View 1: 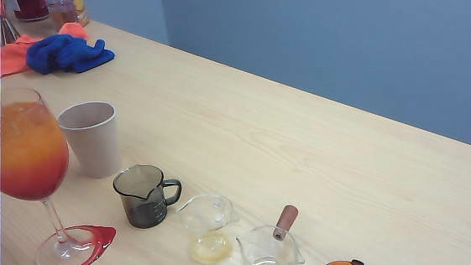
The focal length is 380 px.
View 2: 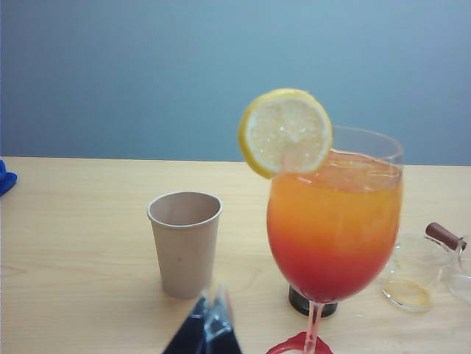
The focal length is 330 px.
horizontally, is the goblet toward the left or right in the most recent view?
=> right
